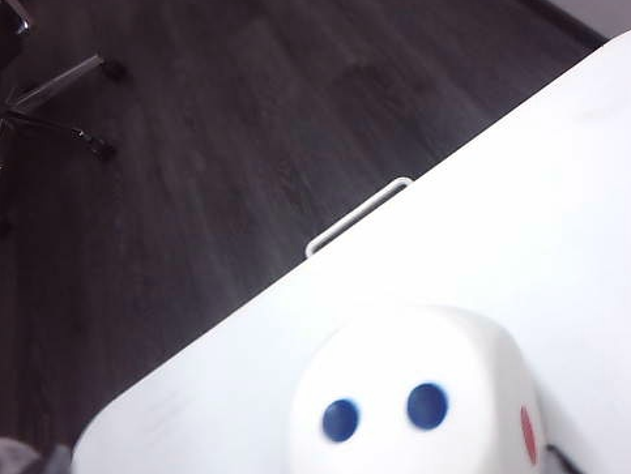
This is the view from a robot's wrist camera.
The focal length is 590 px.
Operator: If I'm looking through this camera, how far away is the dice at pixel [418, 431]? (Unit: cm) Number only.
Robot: 19.6
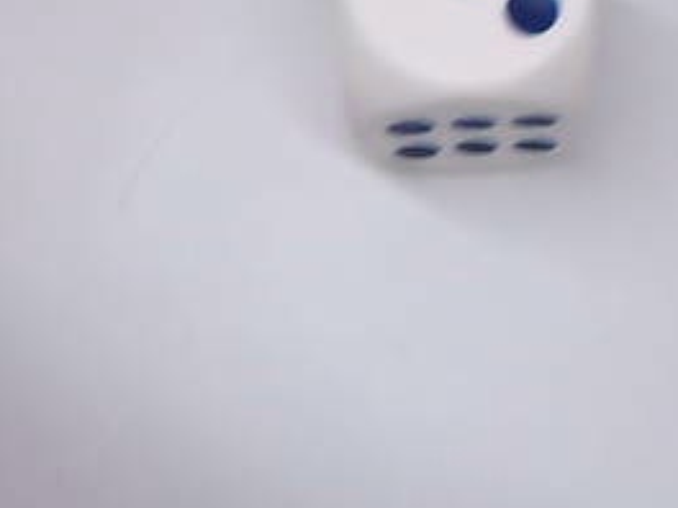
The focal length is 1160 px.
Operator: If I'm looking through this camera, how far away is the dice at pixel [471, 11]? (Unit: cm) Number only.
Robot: 35.6
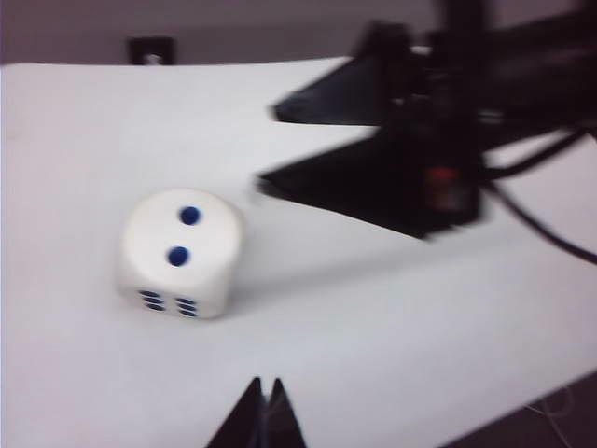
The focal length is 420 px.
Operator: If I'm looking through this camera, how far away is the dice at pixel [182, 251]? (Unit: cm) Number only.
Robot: 29.6
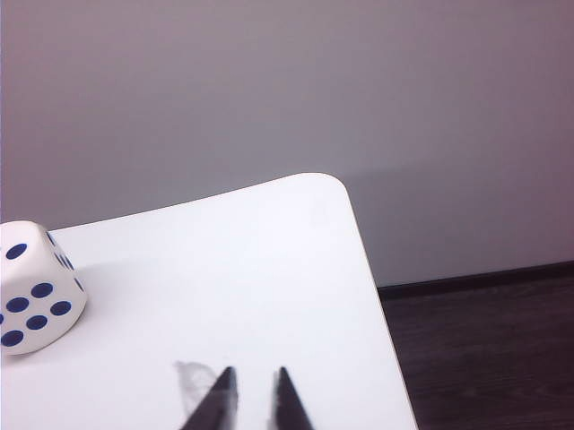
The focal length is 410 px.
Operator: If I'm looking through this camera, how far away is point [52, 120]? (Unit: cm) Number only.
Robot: 76.4
